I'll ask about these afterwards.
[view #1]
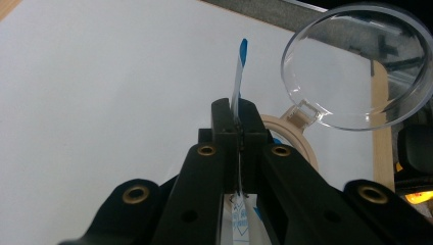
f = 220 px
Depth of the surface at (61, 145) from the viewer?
It's roughly 233 mm from the lens.
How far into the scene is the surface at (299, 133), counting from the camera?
I'd estimate 172 mm.
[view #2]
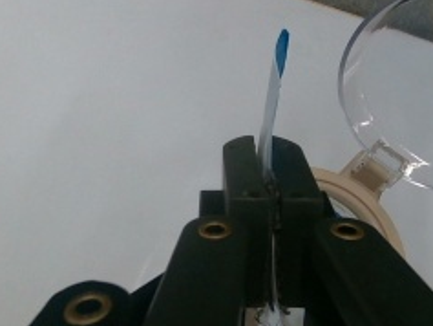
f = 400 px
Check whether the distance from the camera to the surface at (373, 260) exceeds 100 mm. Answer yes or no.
No.
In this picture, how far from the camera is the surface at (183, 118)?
Maybe 287 mm.
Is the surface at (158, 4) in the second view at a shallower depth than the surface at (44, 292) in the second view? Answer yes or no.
No.
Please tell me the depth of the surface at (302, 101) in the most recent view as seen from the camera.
It's roughly 304 mm from the lens.
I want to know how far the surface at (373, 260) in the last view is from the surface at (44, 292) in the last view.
Roughly 210 mm in a straight line.
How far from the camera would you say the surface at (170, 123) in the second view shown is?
It's 284 mm away.
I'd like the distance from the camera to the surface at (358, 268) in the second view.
Somewhere near 67 mm.
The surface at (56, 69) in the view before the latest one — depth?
Maybe 267 mm.
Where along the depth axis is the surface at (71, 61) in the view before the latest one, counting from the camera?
I'd estimate 273 mm.
